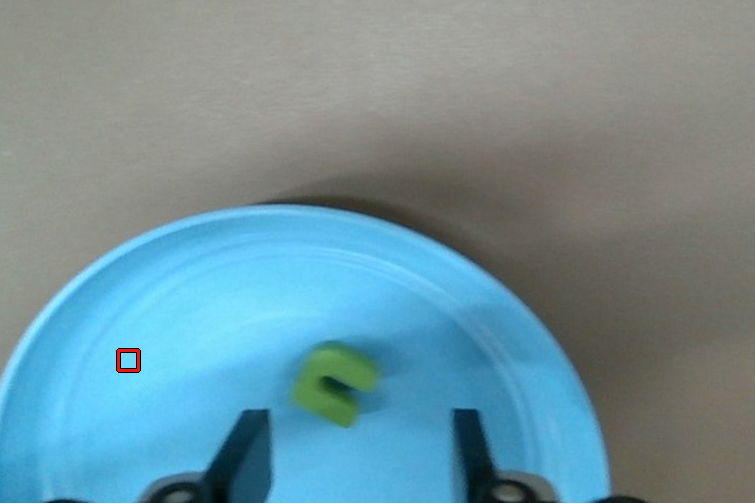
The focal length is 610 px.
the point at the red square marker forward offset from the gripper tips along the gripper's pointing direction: 0.035 metres
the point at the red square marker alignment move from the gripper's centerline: left: 0.079 metres / up: 0.010 metres
